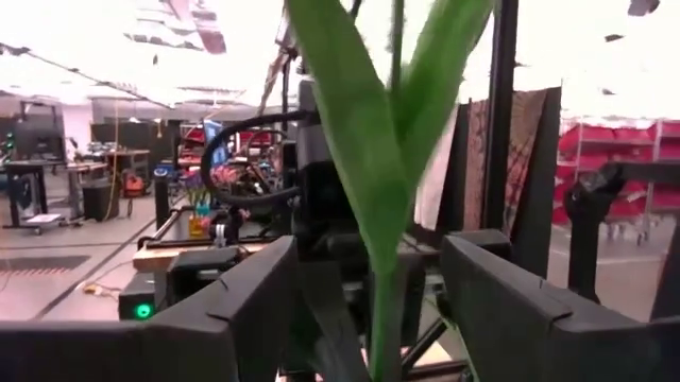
Determine if the end effector, advanced 0.3 inches along its pointing direction, would still be short of the broad green leaf at [357, 154].

yep

How far apart sideways are the gripper tips and the broad green leaf at [357, 154], and in what direction?

left by 0.2 inches

What up/down adjustment of the end effector, in its own frame, centers it on the broad green leaf at [357, 154]?

up by 1.1 inches

